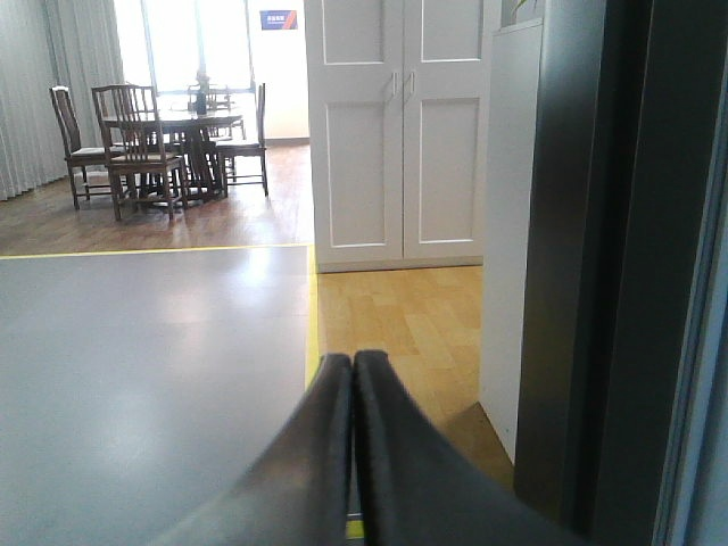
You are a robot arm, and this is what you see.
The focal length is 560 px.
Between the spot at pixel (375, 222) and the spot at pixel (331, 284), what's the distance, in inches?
14.5 in
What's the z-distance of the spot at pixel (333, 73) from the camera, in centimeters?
243.3 cm
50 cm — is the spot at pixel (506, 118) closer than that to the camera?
no
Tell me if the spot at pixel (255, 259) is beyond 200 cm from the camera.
yes
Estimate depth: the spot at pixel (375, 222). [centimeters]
264.5 cm
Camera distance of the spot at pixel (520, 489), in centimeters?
41.0 cm
